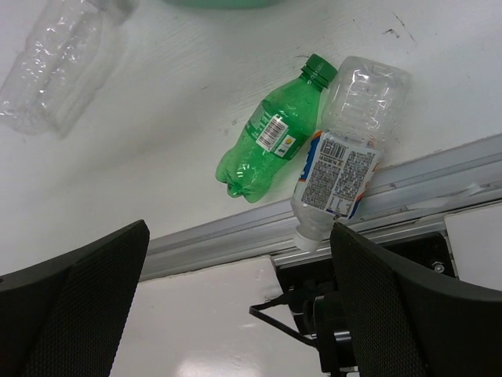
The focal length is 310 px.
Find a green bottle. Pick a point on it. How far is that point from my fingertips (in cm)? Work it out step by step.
Where the fingertips would meet: at (238, 227), depth ≈ 14.9 cm
Green bottle: at (281, 125), depth ≈ 28.6 cm
Ahead = object depth - fingertip depth = 28.6 - 14.9 = 13.7 cm
Right of the fingertips ≈ 3.4 cm
Down from the fingertips ≈ -8.0 cm
Straight-line distance = √(ahead² + right² + down²) = √(13.7² + 3.4² + (-8.0)²) = 16.2 cm
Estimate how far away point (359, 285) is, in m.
0.108
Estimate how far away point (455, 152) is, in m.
0.321
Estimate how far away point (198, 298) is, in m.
0.450
